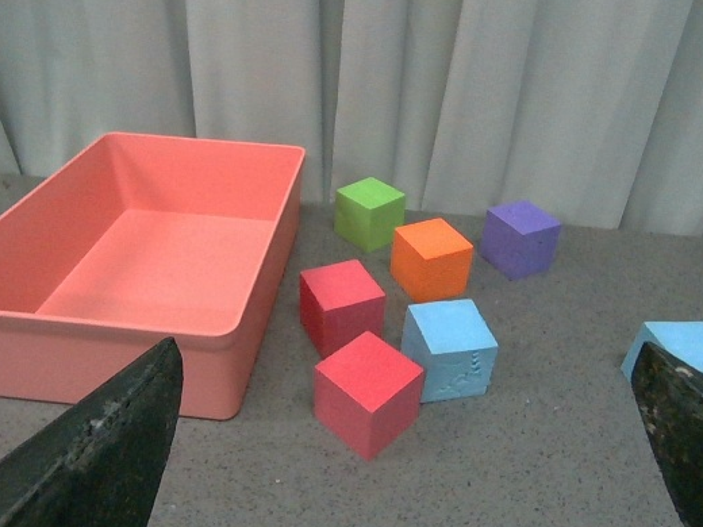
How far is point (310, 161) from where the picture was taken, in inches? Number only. 28.0
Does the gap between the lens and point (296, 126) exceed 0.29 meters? yes
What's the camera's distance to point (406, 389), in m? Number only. 0.396
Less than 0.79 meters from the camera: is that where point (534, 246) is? yes
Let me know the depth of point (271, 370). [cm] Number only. 47.5
